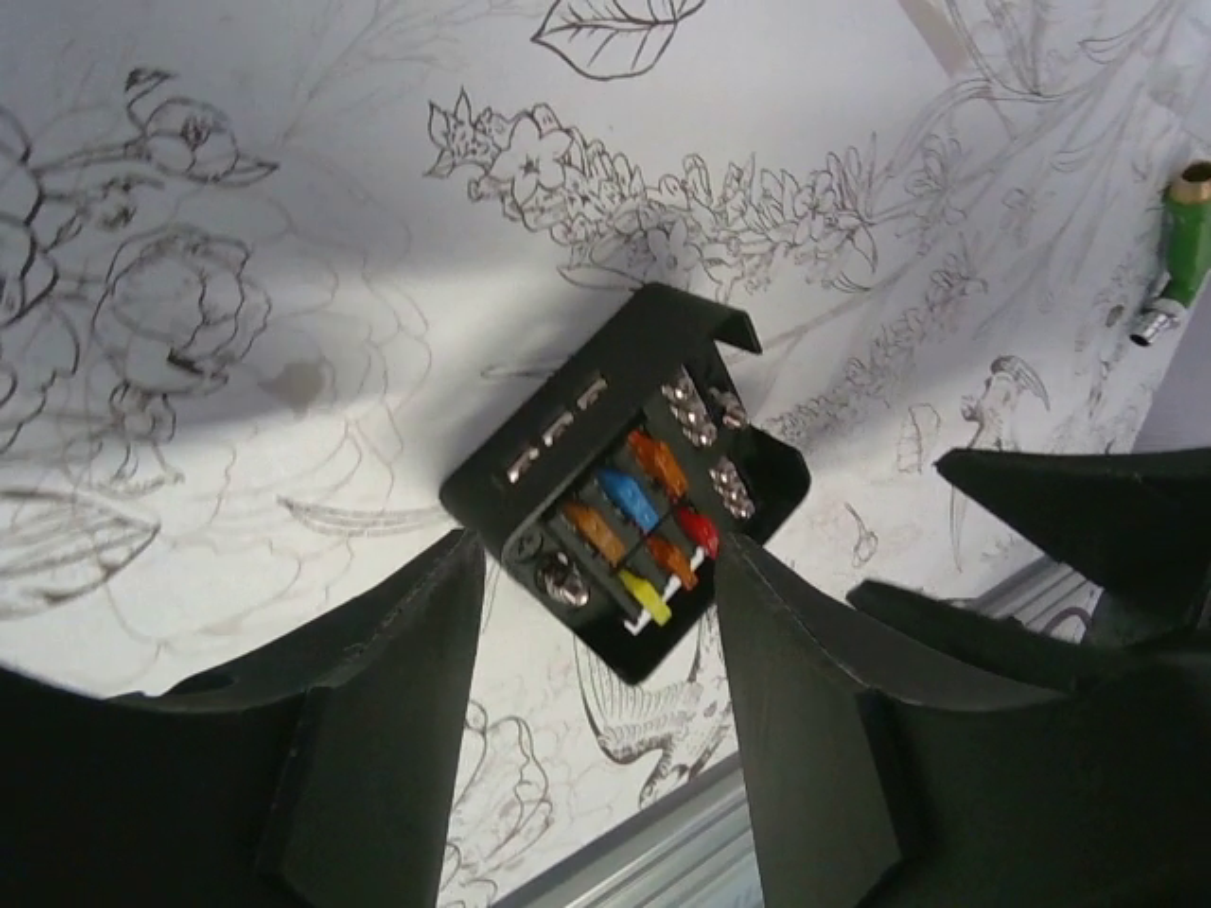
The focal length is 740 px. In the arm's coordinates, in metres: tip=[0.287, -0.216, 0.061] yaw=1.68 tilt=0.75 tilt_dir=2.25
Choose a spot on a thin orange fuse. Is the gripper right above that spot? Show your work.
Thin orange fuse: pixel (591, 524)
Spot straight below the gripper: (446, 445)
Error right in the picture ~ 0.023 m
Error up in the picture ~ -0.018 m
Picture right, in the arm's axes = (cos(yaw), sin(yaw)) = (cos(1.68), sin(1.68)) = (-0.109, 0.994)
Picture up, in the arm's axes = (-sin(yaw), cos(yaw)) = (-0.994, -0.109)
Move = error right * picture right + error up * picture up = 0.023 * (-0.109, 0.994) + (-0.018) * (-0.994, -0.109) = (0.015, 0.025) m
New position = tip + move = (0.287, -0.216) + (0.015, 0.025) = (0.302, -0.191) m
Length of the move = sqrt(0.015**2 + 0.025**2) = 0.029 m
Lined up (within 0.02 m)? 0.029 >= 0.02, so no
